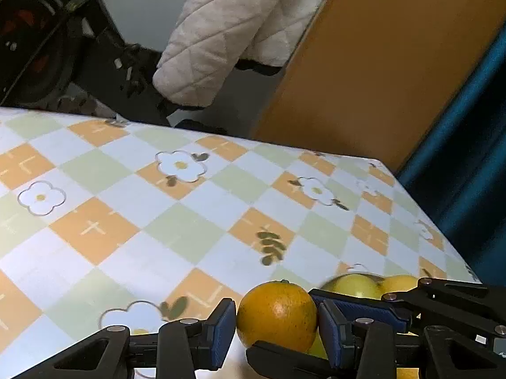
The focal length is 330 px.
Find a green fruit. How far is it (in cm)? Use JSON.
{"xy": [353, 285], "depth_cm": 26.1}
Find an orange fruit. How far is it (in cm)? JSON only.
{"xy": [277, 311], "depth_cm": 15.0}
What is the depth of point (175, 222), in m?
0.28
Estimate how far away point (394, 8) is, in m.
0.47
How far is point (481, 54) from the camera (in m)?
0.51
